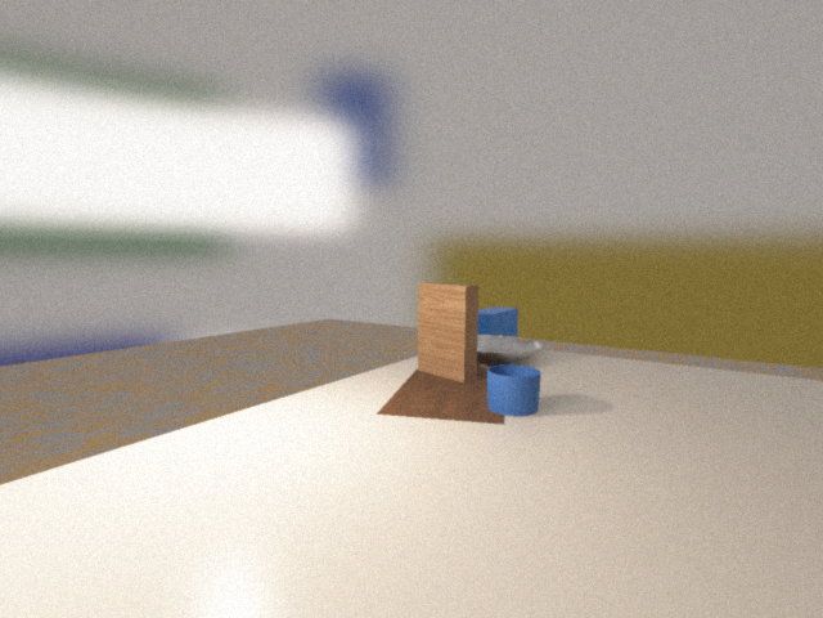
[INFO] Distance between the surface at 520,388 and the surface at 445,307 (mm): 306
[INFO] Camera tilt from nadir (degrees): 84
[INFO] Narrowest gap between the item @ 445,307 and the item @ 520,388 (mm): 138
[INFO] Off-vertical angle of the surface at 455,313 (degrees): 0
